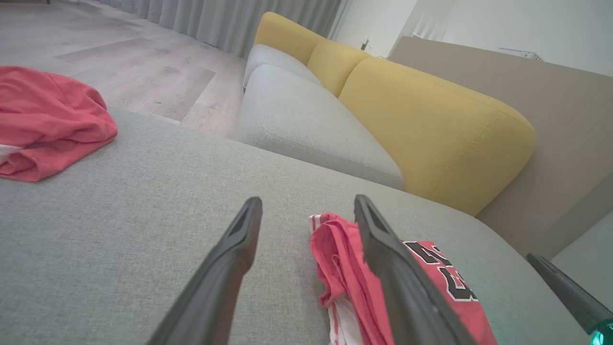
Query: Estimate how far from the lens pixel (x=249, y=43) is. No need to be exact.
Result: 3.2 meters
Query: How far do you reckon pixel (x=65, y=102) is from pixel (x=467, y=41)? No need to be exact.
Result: 1.9 meters
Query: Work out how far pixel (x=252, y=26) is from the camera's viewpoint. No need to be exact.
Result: 3.1 meters
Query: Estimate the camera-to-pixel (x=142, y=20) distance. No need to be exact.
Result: 2.7 meters
